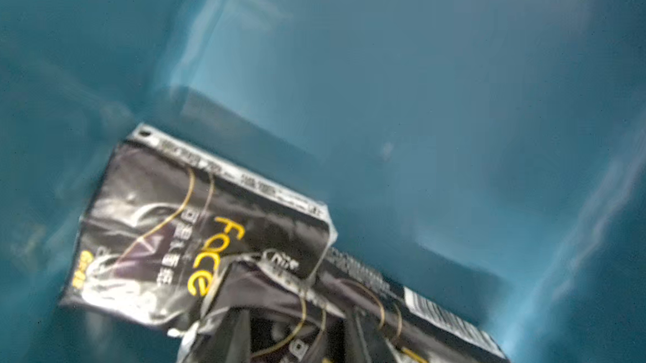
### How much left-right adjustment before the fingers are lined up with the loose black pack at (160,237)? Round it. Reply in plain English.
It's 3cm to the left.

